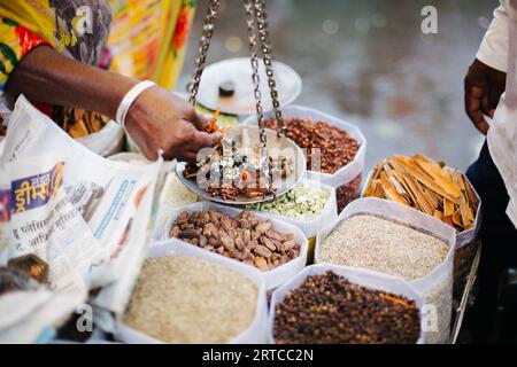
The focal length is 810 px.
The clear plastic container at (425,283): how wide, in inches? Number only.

7.5

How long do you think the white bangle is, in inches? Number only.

2.7

